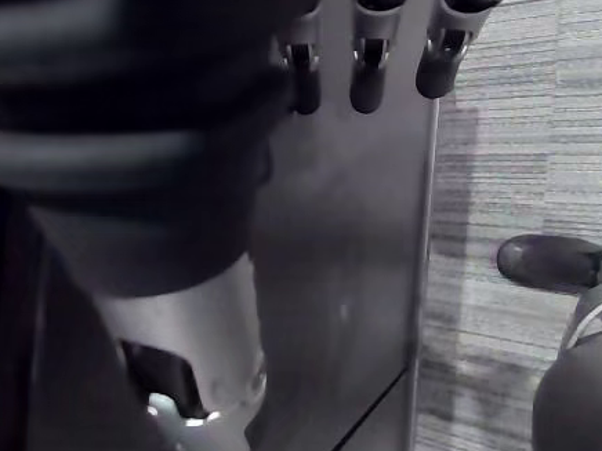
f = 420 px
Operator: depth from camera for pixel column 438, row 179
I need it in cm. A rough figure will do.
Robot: 62
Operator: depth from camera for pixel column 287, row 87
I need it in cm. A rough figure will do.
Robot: 7
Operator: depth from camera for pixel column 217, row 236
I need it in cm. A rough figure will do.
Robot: 6
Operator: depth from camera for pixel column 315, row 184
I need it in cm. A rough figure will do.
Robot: 19
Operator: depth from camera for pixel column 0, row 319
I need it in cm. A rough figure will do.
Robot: 7
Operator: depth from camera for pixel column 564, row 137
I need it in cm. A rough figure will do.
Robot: 56
